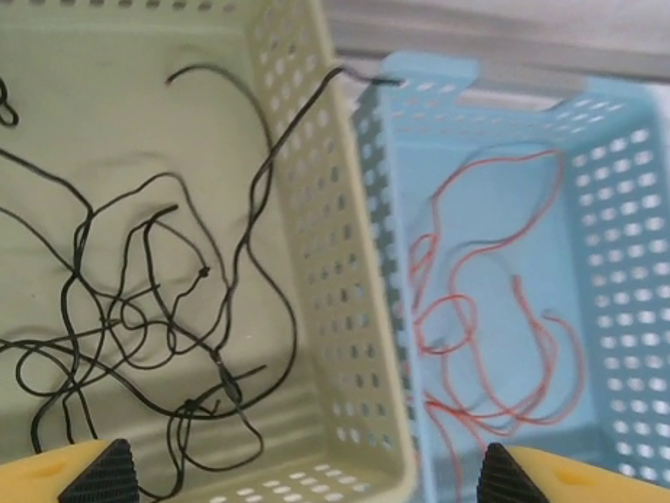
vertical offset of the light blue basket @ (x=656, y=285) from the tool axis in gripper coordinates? Down by 9.9 cm.
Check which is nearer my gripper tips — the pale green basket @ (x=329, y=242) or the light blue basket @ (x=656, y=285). The pale green basket.
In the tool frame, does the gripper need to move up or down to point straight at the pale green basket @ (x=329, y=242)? Down.
